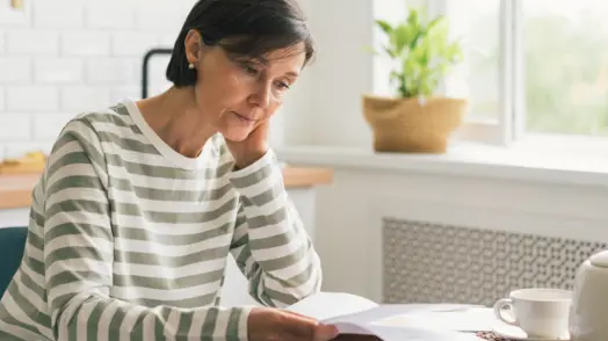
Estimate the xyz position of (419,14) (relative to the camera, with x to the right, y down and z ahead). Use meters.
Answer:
(0.35, -0.48, 3.38)

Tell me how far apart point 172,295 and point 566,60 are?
1.85 meters

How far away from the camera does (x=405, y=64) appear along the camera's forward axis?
10.6 ft

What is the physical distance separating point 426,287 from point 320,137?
78cm

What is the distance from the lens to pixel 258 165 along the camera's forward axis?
1793 mm

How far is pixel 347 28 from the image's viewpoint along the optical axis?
3.62 meters

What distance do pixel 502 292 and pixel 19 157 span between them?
142 cm

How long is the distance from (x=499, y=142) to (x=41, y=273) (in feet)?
6.67

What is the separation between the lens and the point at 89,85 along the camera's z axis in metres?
3.31

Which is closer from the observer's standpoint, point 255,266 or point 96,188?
point 96,188

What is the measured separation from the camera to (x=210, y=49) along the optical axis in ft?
5.41

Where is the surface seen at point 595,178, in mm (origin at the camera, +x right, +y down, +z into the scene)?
(697, 18, 2657)

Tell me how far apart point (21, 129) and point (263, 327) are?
2023 mm

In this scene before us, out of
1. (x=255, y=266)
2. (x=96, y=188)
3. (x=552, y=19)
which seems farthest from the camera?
(x=552, y=19)

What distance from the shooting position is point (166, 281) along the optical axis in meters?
1.68

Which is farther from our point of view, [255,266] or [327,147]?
[327,147]

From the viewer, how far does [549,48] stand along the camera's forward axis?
325cm

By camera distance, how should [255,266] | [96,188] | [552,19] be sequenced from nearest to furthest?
[96,188], [255,266], [552,19]

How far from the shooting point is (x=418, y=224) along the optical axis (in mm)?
3192

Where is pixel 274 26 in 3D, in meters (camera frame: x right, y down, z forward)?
(-0.04, -0.21, 1.59)

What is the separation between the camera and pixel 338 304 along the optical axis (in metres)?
1.62

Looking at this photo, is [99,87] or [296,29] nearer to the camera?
[296,29]

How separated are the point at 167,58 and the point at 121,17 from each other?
0.21 meters
